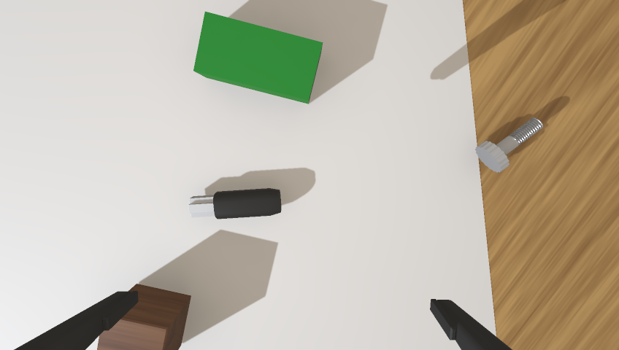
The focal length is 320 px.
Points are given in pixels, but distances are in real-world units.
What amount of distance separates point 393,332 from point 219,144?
0.166 m

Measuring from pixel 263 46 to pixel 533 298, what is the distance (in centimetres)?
22.9

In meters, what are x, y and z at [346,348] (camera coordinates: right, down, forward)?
(0.024, 0.115, 0.214)

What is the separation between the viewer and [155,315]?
0.593ft

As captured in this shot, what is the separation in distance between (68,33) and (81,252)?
13.3 centimetres

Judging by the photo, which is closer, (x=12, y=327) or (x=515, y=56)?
(x=515, y=56)

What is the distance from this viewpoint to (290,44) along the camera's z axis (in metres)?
0.166

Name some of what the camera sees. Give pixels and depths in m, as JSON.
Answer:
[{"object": "plug", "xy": [236, 203], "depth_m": 0.186}, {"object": "bolt", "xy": [498, 152], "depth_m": 0.178}, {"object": "block", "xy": [257, 57], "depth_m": 0.167}, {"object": "cube", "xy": [150, 322], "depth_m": 0.174}]

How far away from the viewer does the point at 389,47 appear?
0.188 metres

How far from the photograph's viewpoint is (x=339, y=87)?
191 millimetres

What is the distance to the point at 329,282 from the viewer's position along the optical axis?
207 millimetres

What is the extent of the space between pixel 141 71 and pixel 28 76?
67 millimetres

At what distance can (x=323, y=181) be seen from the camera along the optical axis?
198mm

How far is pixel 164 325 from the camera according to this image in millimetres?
175

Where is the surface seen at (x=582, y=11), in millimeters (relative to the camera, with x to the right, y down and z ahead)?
(158, -95, 186)

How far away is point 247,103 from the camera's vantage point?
0.630ft

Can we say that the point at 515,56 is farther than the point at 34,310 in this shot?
No
